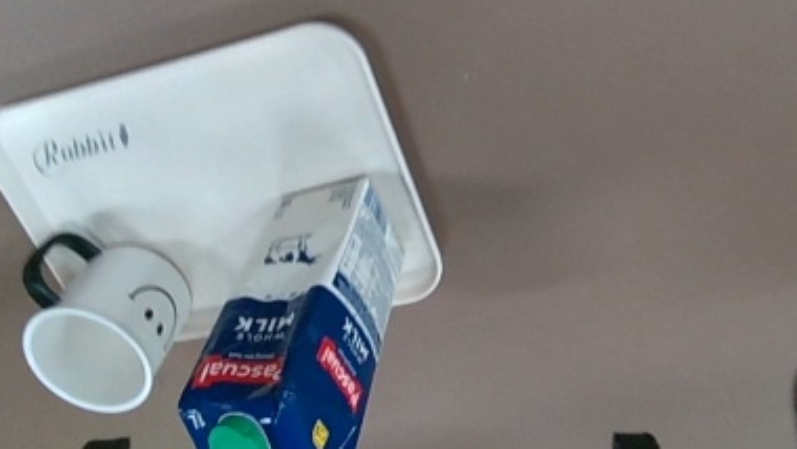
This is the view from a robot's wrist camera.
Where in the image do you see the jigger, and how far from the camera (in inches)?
not in frame

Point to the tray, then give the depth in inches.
(233, 139), 22.2 in

